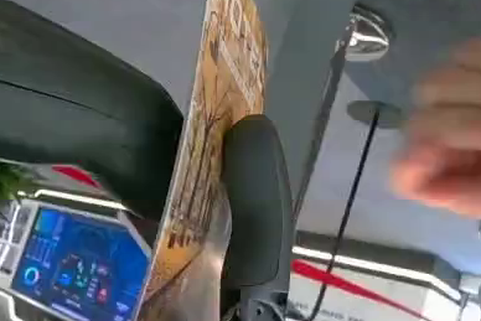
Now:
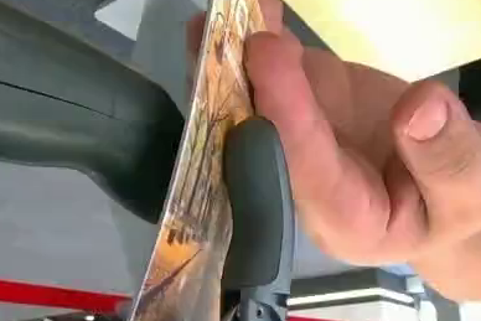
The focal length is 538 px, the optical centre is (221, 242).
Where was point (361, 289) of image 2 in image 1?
[414, 270]
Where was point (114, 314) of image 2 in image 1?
hidden
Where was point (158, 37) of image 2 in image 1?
out of view
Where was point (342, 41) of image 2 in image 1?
out of view
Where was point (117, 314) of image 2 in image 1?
hidden
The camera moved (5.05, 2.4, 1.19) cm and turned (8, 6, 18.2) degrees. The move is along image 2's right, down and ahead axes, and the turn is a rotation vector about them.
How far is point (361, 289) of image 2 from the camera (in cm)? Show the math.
In image 1: (414, 270)
Lens distortion: small
With the camera's turn undone = (414, 270) rotated by (-8, -6, -18.2) degrees = (366, 291)
Disparity in x = 366 - 361 = 5 px, too small to triangulate
Estimated depth ~ 501.5 cm
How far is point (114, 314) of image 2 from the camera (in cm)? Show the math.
In image 1: hidden, so can't triangulate
Estimated depth ~ 136.1 cm
